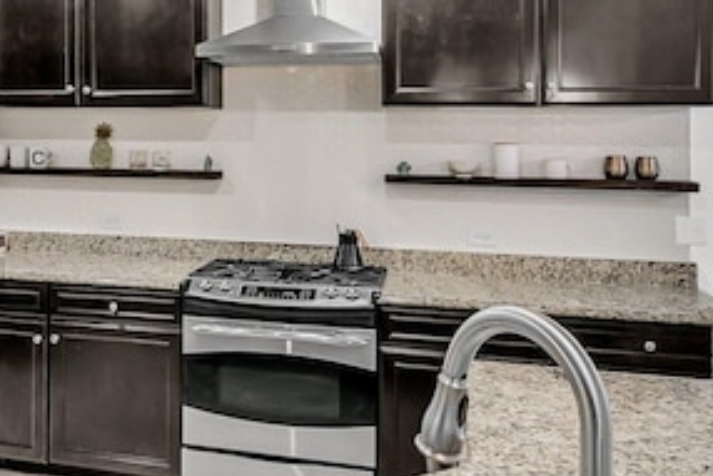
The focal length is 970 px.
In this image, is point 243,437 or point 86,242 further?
point 86,242

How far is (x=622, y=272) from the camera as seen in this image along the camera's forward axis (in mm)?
4449

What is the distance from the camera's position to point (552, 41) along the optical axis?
4175 millimetres

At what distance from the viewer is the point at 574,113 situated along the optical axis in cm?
447

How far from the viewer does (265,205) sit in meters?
4.70

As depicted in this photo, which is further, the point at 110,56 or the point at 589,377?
the point at 110,56

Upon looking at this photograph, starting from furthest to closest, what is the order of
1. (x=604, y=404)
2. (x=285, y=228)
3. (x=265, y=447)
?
(x=285, y=228) > (x=265, y=447) > (x=604, y=404)

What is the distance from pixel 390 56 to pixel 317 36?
0.34 metres

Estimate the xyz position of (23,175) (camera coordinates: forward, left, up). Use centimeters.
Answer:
(486, 171, 33)

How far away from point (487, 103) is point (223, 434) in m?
1.76

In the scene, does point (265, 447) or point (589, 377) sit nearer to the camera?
point (589, 377)

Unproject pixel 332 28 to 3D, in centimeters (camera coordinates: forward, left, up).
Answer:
(418, 11, 87)

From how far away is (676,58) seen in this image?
13.5 feet

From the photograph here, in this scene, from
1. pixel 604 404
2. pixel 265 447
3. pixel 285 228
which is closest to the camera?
pixel 604 404

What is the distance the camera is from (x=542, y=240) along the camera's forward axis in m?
4.53

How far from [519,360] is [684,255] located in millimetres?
1023

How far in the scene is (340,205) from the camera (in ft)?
15.3

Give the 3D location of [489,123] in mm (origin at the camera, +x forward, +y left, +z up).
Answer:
(4550, -574, 503)

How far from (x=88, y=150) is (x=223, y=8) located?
38.5 inches

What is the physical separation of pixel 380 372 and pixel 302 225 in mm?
1038

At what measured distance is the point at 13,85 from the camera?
4522 mm

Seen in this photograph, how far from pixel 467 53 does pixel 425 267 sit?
98 cm

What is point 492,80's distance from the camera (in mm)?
4212
